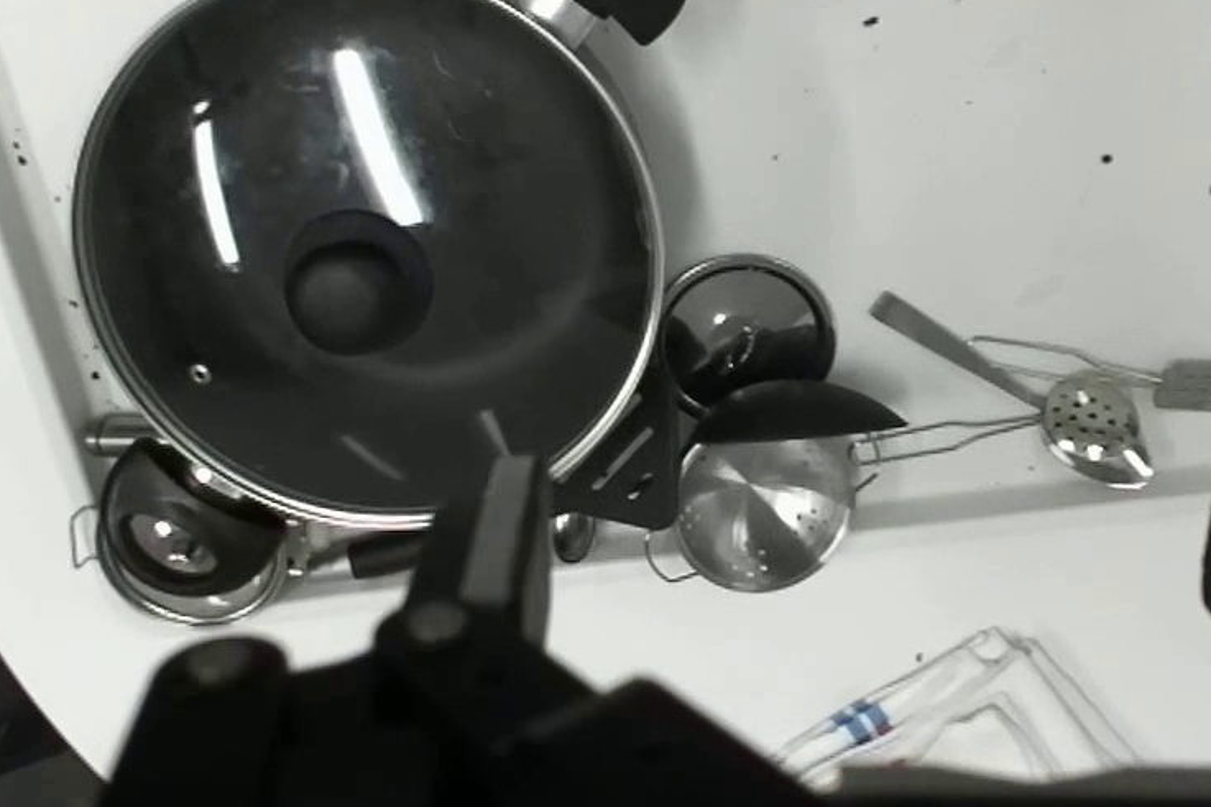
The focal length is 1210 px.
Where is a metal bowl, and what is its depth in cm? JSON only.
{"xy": [759, 515], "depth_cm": 58.9}
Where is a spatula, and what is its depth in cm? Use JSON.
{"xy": [1200, 387], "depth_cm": 61.6}
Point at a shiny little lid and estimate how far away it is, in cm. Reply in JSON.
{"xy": [750, 314], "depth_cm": 60.9}
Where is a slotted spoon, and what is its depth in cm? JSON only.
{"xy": [1093, 423], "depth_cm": 60.1}
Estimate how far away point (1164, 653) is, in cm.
67.6
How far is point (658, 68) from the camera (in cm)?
58.1
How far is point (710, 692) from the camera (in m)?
0.690
